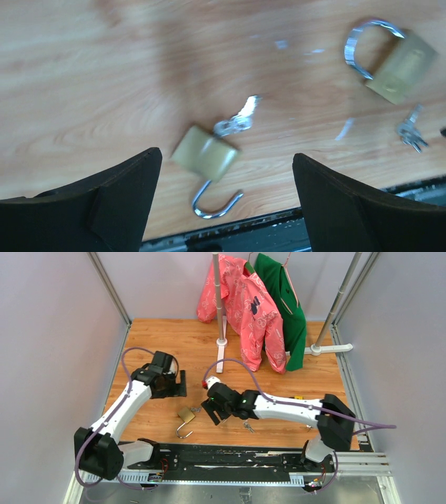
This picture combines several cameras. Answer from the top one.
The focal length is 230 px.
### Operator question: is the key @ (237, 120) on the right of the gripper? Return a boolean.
true

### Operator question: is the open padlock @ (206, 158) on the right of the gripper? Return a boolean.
false

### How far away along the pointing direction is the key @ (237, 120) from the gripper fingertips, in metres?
0.092 m

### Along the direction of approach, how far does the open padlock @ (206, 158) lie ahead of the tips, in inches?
2.2 in

